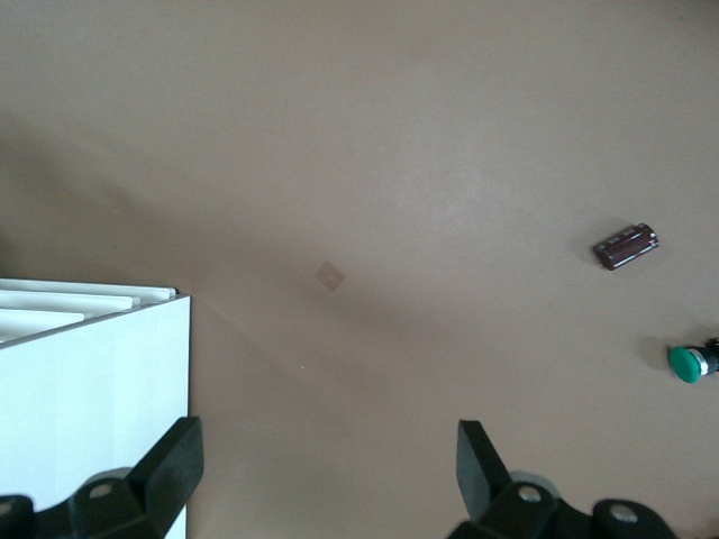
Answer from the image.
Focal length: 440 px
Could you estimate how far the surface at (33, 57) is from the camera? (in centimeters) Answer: Roughly 51.6 centimeters
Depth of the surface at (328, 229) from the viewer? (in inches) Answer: Roughly 19.7 inches
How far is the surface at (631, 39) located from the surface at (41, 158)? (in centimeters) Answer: Roughly 68.4 centimeters
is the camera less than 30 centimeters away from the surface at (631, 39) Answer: No
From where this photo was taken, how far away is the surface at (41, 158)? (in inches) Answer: Roughly 20.8 inches
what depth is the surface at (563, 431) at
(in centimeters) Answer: Roughly 49.7 centimeters
